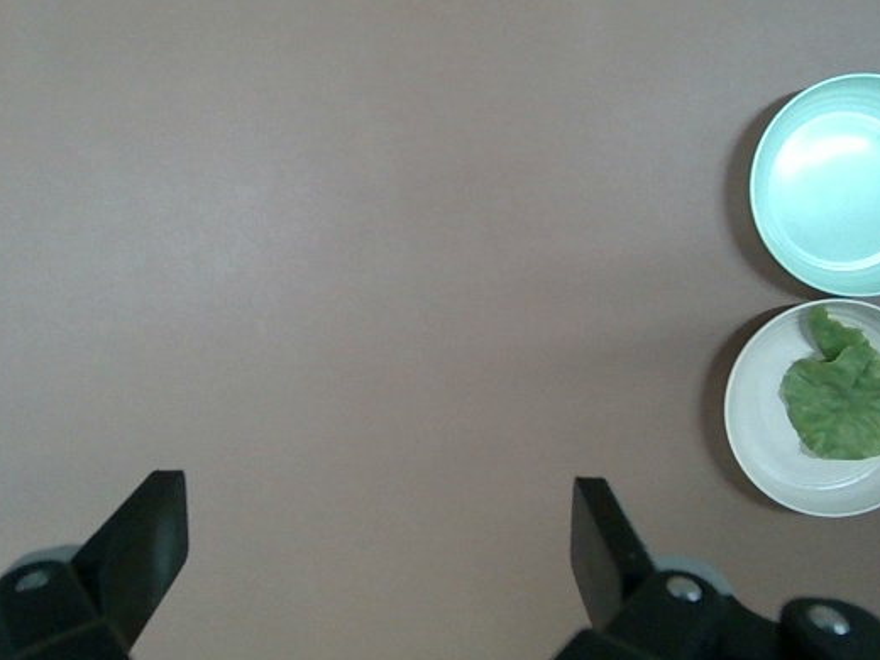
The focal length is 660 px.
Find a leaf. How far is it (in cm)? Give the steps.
Pixel: (847, 410)
Opposite edges: (821, 458), (869, 344)
Span in the image = sqrt((869 - 821)^2 + (458 - 344)^2) = 124 px
Actual span ≈ 11.4 cm
Distance from the camera = focal length * actual span / span in the image = 660 * 11.4 / 124 = 60.7 cm
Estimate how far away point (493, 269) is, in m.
0.605
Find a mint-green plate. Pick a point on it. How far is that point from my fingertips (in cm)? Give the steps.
Where the fingertips would meet: at (380, 509), depth ≈ 16.4 cm
Mint-green plate: at (853, 170), depth ≈ 59.5 cm
Ahead = object depth - fingertip depth = 59.5 - 16.4 = 43.1 cm
Right of the fingertips ≈ 40.6 cm
Down from the fingertips ≈ -14.6 cm
Total distance = sqrt(ahead^2 + right^2 + down^2) = sqrt(43.1^2 + 40.6^2 + (-14.6)^2) = 61.0 cm
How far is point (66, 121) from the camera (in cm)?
60.3
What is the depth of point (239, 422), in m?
0.611
